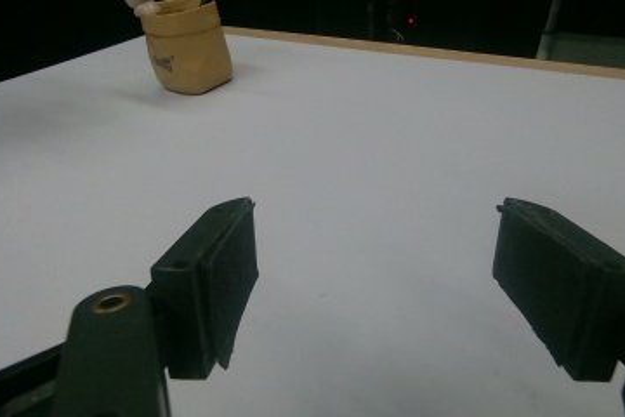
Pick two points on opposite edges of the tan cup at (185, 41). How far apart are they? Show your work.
True size ~ 7.5 cm
Endpoints: (148, 52), (222, 31)
Apparent size = sqrt((222 - 148)**2 + (52 - 31)**2) = 77 px
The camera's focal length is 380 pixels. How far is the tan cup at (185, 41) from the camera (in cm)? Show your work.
Distance from the camera = focal length * true size / apparent size = 380 * 7.5 / 77 = 37.0 cm
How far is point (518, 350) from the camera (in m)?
0.15
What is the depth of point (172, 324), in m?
0.07
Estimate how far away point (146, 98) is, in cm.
38.7
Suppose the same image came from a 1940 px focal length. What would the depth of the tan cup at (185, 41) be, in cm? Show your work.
Distance from the camera = focal length * true size / apparent size = 1940 * 7.5 / 77 = 189.0 cm
